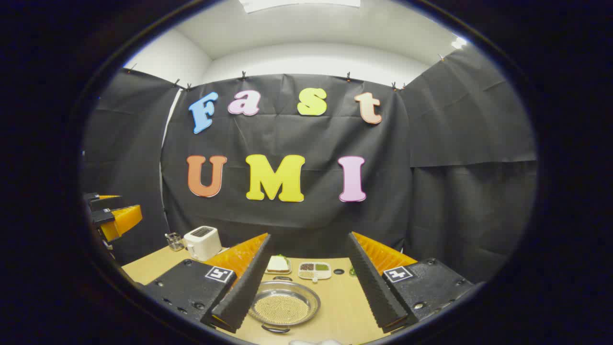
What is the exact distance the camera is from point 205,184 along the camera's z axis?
2.670 ft

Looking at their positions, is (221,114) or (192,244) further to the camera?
(221,114)

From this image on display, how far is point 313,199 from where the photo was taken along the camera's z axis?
0.883 m

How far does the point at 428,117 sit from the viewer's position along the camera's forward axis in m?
0.689

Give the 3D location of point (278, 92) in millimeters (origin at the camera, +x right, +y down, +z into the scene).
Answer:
(-211, -683, 940)

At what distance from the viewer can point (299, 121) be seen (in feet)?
3.041

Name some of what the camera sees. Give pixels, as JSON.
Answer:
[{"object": "wooden table", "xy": [340, 306]}]

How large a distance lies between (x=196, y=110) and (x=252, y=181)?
751mm

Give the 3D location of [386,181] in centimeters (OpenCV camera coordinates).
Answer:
(50.6, 3.8, 89.7)

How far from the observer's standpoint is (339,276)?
1.826 ft

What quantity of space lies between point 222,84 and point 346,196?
131.7 cm

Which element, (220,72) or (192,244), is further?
(220,72)

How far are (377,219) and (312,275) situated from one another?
56.8 centimetres

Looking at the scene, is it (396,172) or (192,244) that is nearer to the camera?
(192,244)

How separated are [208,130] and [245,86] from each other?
1.594ft

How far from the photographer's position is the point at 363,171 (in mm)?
894

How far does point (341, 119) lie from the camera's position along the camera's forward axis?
36.46 inches

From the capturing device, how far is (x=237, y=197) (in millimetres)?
862
